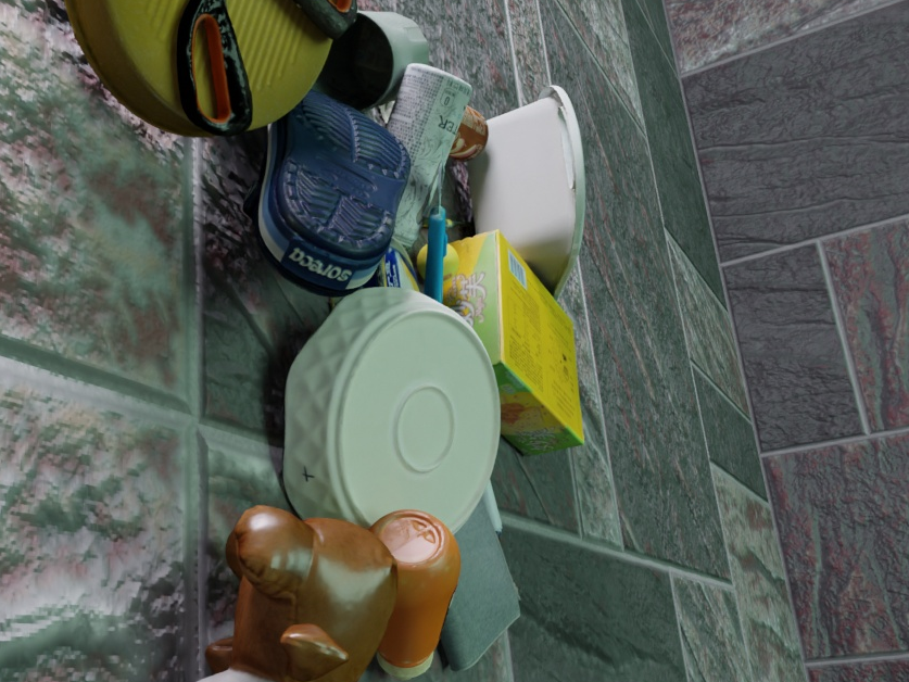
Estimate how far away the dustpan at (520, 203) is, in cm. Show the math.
Edges: (536, 100), (554, 297)
Actual span ≈ 22.0 cm
Apparent span = √((554 - 536)² + (297 - 100)²) = 198 px
Focal length ≈ 1000 px
Depth = focal length · actual span / apparent span = 1000 · 22.0 / 198 = 111.1 cm
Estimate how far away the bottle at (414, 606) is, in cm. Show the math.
Edges: (407, 509), (416, 677)
Actual span ≈ 11.4 cm
Apparent span = √((416 - 407)² + (677 - 509)²) = 168 px
Depth = focal length · actual span / apparent span = 1000 · 11.4 / 168 = 67.9 cm
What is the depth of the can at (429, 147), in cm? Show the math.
Edges: (453, 74), (392, 245)
Actual span ≈ 15.2 cm
Apparent span = √((453 - 392)² + (245 - 74)²) = 182 px
Depth = focal length · actual span / apparent span = 1000 · 15.2 / 182 = 83.5 cm
